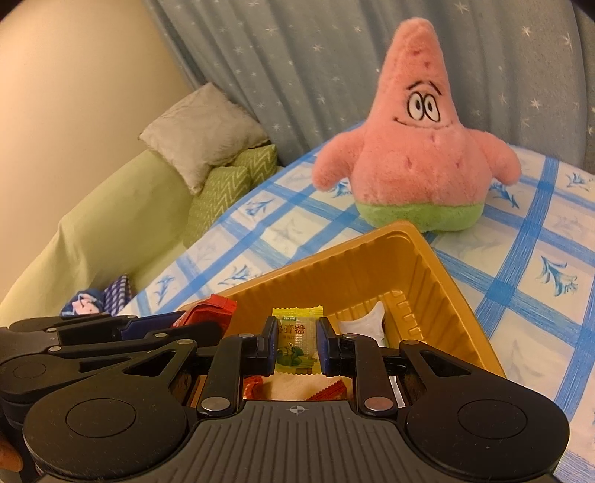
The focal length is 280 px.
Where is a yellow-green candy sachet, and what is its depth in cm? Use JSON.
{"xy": [296, 342], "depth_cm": 13.1}
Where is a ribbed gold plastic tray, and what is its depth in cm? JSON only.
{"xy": [420, 275], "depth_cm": 22.4}
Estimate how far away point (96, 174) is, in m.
1.085
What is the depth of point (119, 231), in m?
1.049
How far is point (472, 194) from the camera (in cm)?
23.7
